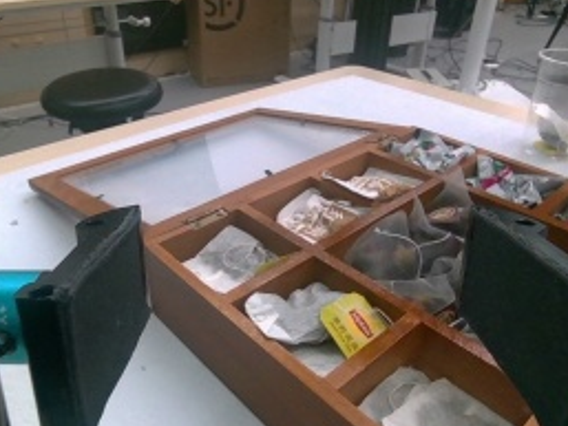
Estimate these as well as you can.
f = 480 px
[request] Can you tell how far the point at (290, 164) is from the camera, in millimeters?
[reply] 459 millimeters
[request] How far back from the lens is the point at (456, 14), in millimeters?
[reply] 2948 millimeters
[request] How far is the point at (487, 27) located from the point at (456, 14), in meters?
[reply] 0.874 meters
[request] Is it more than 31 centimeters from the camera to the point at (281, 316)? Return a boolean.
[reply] False
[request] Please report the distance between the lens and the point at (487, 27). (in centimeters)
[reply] 216.9 centimeters
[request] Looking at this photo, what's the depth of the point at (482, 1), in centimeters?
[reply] 212.0 centimeters
